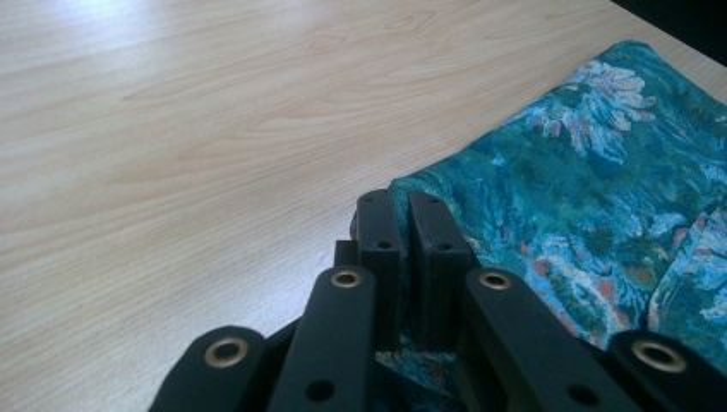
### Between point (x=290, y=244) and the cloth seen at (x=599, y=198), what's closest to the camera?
point (x=290, y=244)

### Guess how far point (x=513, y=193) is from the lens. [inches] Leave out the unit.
7.8

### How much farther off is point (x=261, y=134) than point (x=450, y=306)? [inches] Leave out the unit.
5.2

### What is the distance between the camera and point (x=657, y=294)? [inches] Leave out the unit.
7.0

